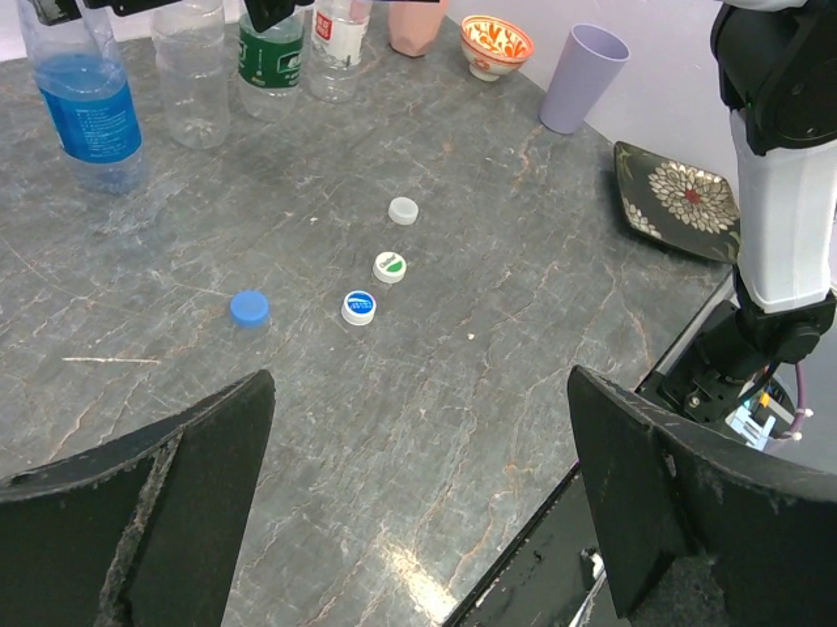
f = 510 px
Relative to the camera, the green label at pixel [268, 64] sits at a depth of 535 mm.
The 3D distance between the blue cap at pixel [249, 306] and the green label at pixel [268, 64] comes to 272 mm.
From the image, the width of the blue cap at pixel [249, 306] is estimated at 32 mm.
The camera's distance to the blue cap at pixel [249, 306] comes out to 444 mm.
